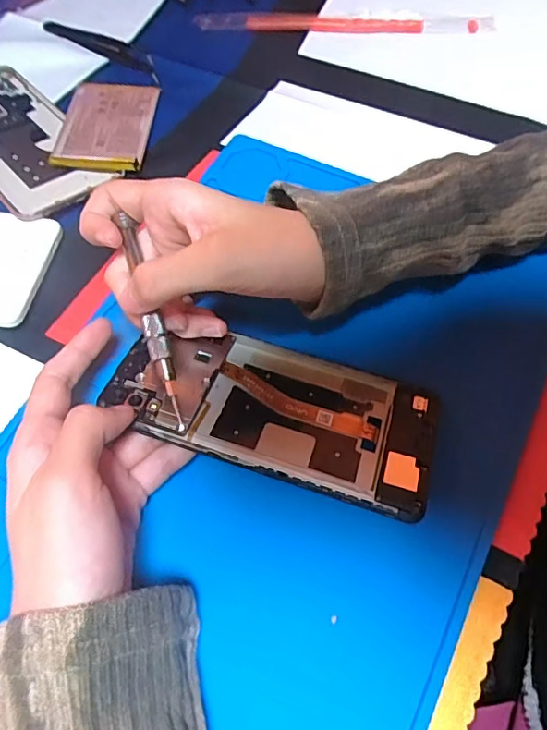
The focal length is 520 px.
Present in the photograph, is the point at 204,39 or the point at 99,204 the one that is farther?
the point at 204,39

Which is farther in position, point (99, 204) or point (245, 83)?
point (245, 83)

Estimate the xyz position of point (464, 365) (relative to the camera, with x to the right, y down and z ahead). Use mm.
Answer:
(97, 0, 265)

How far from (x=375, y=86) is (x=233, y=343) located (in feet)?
0.772

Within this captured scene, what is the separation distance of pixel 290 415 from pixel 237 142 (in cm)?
19.9

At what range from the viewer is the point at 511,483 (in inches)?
9.53

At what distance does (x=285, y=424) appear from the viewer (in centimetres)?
24.0

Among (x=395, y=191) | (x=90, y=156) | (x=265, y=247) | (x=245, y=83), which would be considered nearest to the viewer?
(x=265, y=247)

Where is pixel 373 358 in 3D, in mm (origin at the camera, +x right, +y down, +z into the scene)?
(52, -4, 269)

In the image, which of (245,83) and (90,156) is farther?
(245,83)

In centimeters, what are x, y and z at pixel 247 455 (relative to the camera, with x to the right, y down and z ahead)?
(-1.1, 3.9, 22.5)

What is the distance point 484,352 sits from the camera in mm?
267

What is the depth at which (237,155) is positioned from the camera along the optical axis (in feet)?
1.107

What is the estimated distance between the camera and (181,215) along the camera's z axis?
0.223 meters

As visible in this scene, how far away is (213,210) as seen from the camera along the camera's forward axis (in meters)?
0.221

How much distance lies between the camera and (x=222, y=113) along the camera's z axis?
35.9 centimetres

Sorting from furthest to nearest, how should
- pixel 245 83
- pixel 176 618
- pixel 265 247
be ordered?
pixel 245 83 > pixel 265 247 > pixel 176 618

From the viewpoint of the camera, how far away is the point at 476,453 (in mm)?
247

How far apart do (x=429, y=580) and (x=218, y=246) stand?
6.62 inches

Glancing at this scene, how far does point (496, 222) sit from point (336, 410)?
0.386ft

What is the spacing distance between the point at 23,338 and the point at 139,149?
14.7 cm

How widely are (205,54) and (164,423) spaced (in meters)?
0.298

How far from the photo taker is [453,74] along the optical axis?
437mm
